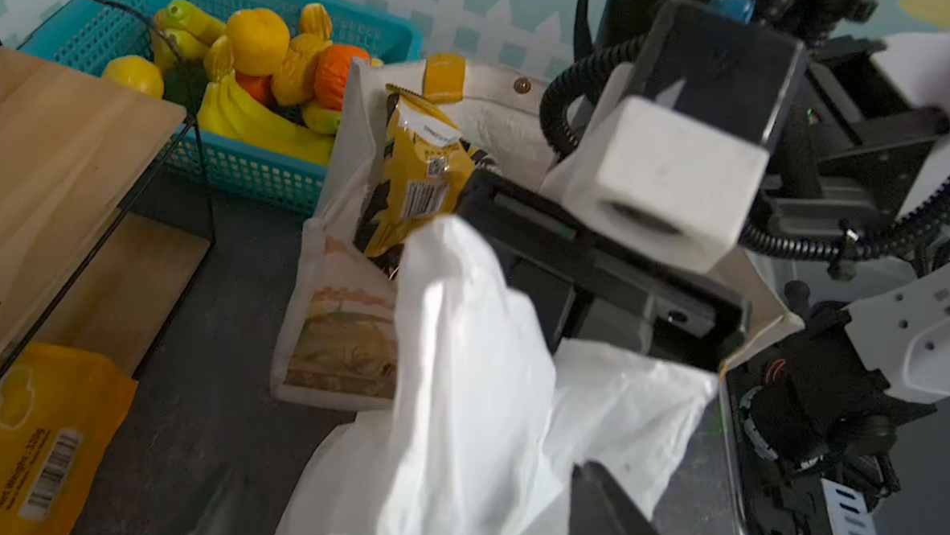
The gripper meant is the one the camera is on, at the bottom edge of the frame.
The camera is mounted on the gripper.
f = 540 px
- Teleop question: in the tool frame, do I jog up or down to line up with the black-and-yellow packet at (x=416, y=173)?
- It's down in the gripper's frame.
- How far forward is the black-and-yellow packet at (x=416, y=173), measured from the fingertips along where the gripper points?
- 0.276 m or so.
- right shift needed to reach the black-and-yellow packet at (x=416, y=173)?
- yes
